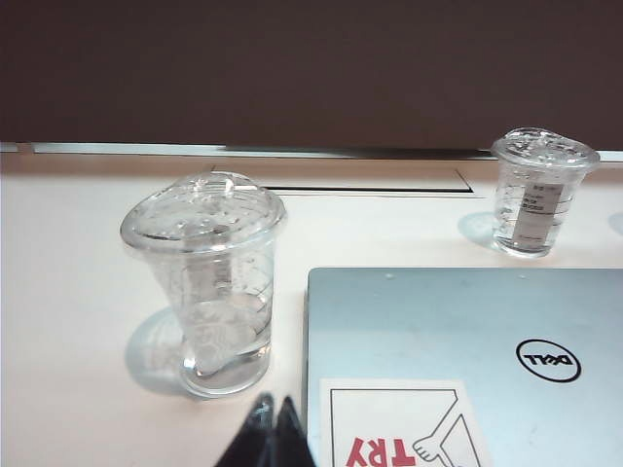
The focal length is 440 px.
Prompt: what's the real distance the spot at pixel (333, 408) to the spot at pixel (182, 157)
Response: Approximately 559 mm.

Prompt: Report the depth value at the spot at pixel (242, 57).
Response: Approximately 636 mm.

Prompt: Depth estimate for the desk at pixel (69, 291), please. Don't guess: give not visible if it isn't shown.
Response: Approximately 396 mm.

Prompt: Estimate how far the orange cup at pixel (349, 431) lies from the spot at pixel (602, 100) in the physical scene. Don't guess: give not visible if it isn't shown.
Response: not visible

Prompt: Point to any cup, then give the depth in millimeters. Don't guess: give not visible if it isn't shown.
Response: (202, 282), 240 mm

Prompt: Find the distance between the laptop at pixel (458, 321) and the camera. Don't guess: give not visible if it isn't shown.
Response: Approximately 336 mm.

